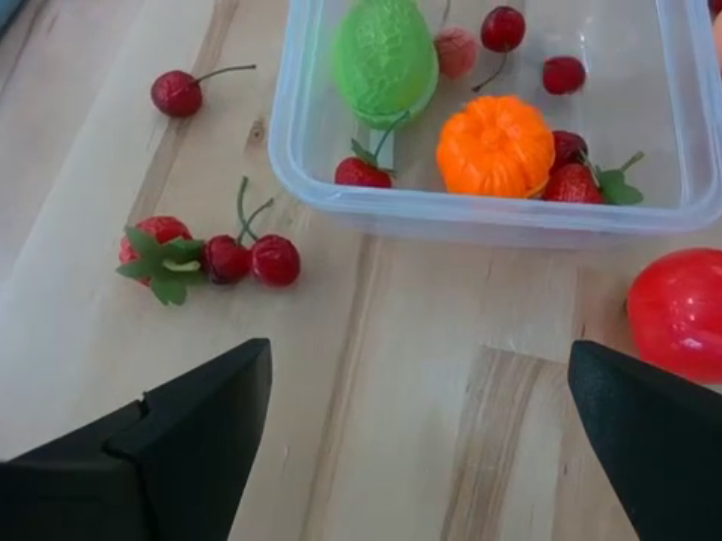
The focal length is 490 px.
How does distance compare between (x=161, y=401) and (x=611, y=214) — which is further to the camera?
(x=611, y=214)

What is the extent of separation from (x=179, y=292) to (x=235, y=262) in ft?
0.088

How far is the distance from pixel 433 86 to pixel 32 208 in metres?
0.206

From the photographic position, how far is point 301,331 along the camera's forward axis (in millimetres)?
222

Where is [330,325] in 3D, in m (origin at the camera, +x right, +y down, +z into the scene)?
(-0.014, 0.025, 0.223)

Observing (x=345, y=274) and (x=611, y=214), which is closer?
(x=611, y=214)

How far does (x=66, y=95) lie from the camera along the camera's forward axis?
26.8cm

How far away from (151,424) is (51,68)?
284 millimetres

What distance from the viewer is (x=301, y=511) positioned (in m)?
0.198

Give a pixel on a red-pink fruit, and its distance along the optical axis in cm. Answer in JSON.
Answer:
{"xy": [721, 317], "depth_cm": 17.2}

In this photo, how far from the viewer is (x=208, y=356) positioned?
0.721ft

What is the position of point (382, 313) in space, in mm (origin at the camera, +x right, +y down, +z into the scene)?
(10, 20, 224)

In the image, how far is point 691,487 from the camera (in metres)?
0.069

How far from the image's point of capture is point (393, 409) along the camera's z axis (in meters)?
0.210

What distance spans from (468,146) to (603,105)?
0.104 metres

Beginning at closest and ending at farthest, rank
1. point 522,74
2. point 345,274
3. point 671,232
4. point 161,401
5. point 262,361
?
point 161,401, point 262,361, point 671,232, point 345,274, point 522,74

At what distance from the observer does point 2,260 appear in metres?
0.237

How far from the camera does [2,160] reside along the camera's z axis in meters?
0.255
